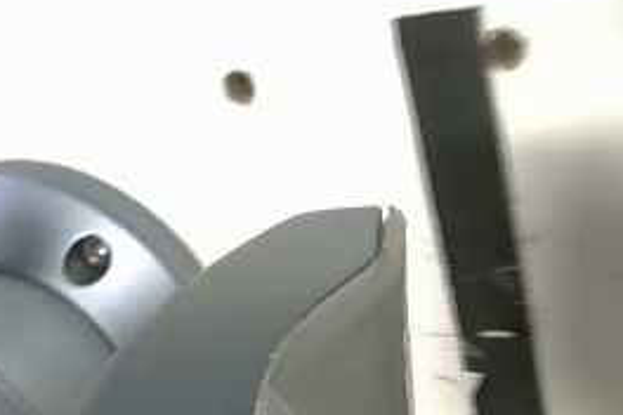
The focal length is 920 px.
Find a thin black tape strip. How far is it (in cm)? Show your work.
Location: (480, 258)
Endpoints: (446, 282), (520, 267)
Size in the image = √((520 − 446)² + (282 − 267)²) = 76 px
True size ≈ 1.9 cm
Distance = focal length × true size ÷ size in the image = 920 × 1.9 ÷ 76 = 23.0 cm
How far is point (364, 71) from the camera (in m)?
0.210
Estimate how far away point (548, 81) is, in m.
0.200
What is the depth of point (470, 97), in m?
0.206
